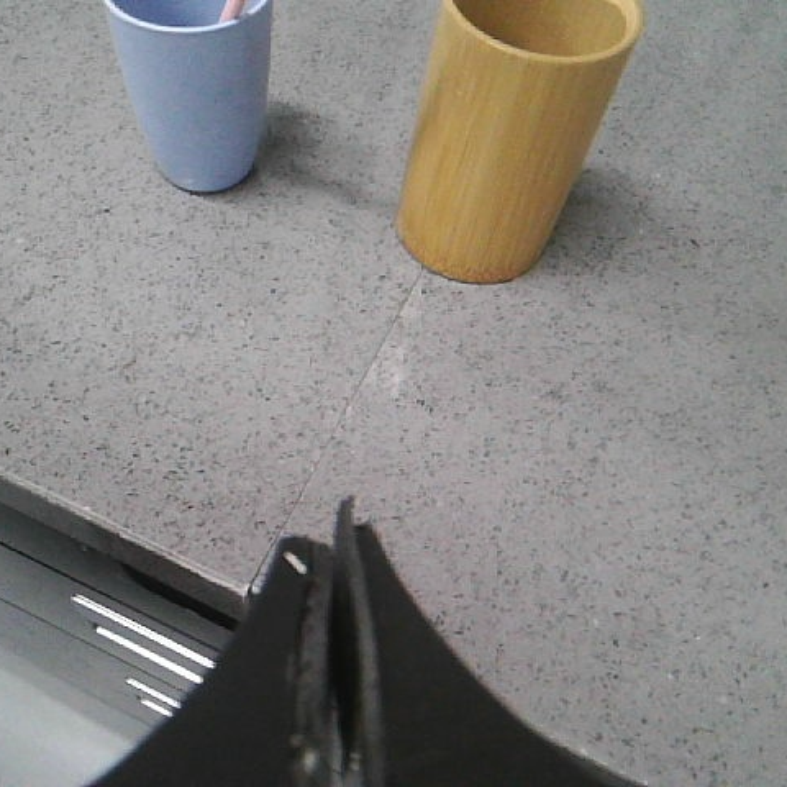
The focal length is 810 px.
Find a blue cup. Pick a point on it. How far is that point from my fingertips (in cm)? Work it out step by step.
Where the fingertips would meet: pixel (335, 596), depth: about 11.7 cm
Blue cup: pixel (194, 69), depth: about 36.2 cm
Ahead = object depth - fingertip depth = 36.2 - 11.7 = 24.5 cm
Right of the fingertips: about -5.7 cm
Down from the fingertips: about -16.8 cm
Total distance = sqrt(ahead^2 + right^2 + down^2) = sqrt(24.5^2 + (-5.7)^2 + (-16.8)^2) = 30.2 cm
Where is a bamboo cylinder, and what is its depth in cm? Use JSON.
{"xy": [522, 77], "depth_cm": 31.3}
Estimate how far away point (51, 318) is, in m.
0.39
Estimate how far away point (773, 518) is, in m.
0.35
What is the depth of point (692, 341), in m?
0.40
